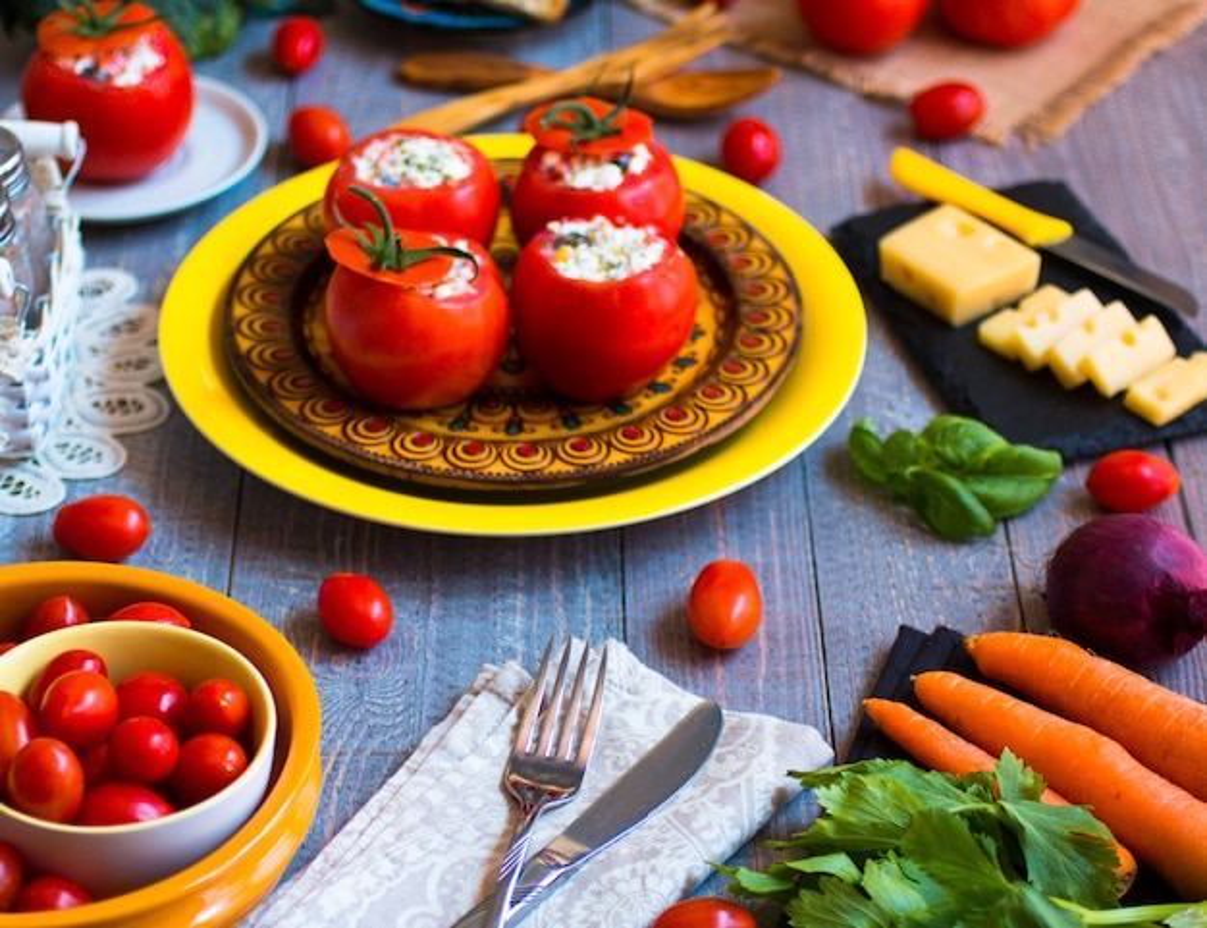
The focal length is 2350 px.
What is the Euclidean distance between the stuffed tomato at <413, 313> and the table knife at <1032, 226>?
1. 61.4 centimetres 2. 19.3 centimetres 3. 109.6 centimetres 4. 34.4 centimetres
4. 34.4 centimetres
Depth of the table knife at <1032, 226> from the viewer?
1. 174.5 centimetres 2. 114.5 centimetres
2. 114.5 centimetres
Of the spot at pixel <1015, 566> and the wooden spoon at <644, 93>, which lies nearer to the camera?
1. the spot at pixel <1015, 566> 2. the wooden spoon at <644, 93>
1. the spot at pixel <1015, 566>
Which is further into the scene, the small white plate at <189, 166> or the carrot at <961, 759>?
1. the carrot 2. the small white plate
2. the small white plate
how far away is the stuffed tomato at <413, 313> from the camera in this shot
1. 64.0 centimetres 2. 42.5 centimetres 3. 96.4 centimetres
3. 96.4 centimetres
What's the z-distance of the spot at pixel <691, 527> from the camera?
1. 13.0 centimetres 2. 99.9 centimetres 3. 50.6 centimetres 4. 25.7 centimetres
2. 99.9 centimetres
